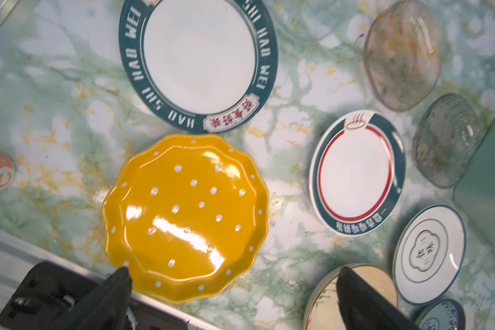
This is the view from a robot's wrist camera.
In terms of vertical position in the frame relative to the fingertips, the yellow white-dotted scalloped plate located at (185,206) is further up.
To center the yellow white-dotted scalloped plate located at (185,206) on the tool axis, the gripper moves 5.7 cm left and 8.6 cm down.
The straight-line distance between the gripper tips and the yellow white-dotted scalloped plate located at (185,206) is 18.7 cm.
